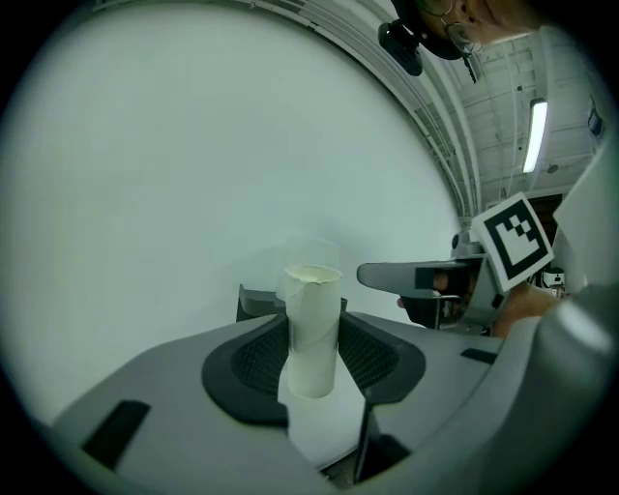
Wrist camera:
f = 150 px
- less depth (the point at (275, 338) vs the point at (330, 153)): The point at (275, 338).
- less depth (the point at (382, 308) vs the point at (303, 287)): The point at (303, 287).
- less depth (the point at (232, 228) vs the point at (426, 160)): The point at (232, 228).
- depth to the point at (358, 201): 16.0 in.
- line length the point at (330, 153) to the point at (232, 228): 12.7 in.
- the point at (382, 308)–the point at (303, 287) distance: 19.0 in.
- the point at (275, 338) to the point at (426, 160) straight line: 65.5 in.
